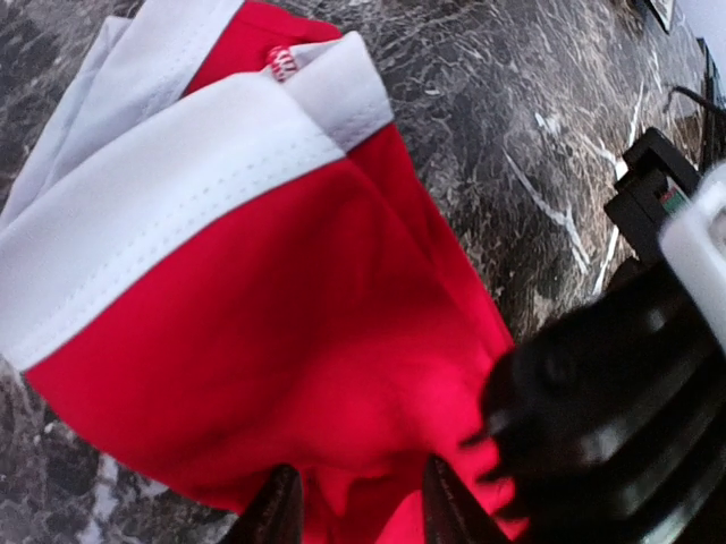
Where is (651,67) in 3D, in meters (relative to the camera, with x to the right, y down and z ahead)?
(0.231, -0.159, 0.210)

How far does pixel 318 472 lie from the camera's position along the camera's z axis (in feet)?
0.302

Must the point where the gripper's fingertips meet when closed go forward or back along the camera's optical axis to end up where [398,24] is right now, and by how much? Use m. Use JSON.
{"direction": "forward", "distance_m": 0.021}

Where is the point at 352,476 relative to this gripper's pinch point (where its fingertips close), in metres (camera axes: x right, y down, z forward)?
(-0.003, 0.000, 0.002)

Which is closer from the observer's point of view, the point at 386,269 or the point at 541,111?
the point at 386,269

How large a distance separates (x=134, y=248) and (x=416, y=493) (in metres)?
0.092

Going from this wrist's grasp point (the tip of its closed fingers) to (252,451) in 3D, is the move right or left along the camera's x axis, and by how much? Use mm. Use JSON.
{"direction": "left", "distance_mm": 27}

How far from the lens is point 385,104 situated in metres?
0.098

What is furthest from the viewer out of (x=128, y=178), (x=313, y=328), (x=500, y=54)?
(x=500, y=54)

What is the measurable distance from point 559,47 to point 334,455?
0.201 meters

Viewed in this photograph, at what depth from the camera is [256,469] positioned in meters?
0.087

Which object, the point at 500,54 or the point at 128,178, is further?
the point at 500,54

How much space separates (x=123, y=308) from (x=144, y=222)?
1.9 cm

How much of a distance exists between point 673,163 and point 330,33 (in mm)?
98

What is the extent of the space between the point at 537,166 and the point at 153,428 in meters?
0.157

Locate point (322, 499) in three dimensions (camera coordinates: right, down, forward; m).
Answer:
(-0.008, 0.060, 0.092)

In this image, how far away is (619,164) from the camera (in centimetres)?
17.3

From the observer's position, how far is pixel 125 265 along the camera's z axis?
7.3cm

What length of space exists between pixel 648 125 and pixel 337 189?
242mm

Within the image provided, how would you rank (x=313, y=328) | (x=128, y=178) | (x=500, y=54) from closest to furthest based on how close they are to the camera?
(x=128, y=178) < (x=313, y=328) < (x=500, y=54)

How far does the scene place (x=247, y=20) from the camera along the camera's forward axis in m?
0.085

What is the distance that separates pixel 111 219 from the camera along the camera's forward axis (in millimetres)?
71

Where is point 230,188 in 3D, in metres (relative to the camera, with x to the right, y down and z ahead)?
(-0.026, -0.018, 0.080)

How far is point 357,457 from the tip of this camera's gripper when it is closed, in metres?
0.007

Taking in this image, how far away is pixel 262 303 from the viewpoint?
3.36 inches

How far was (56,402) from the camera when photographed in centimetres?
6.8

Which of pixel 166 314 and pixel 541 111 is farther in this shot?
pixel 541 111
